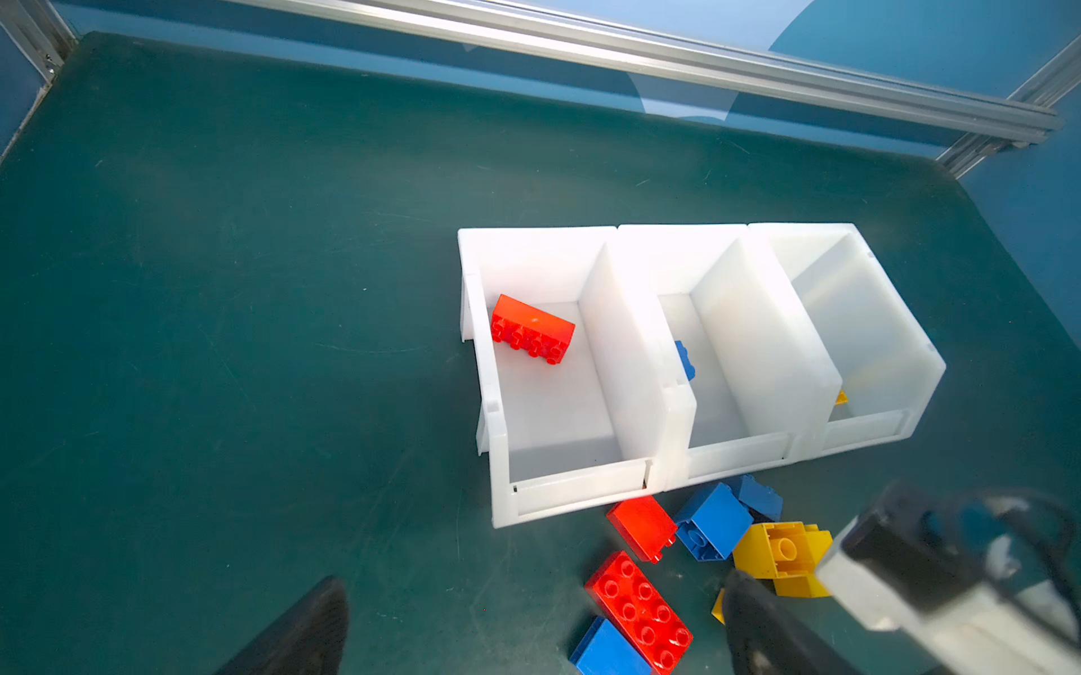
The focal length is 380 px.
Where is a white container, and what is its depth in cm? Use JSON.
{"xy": [884, 355], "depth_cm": 32.3}
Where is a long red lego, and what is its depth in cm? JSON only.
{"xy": [621, 589], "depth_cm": 23.9}
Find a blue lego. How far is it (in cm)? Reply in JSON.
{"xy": [715, 521], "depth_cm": 25.5}
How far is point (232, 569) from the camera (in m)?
0.22
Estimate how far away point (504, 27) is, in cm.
39.7
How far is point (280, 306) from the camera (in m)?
0.29
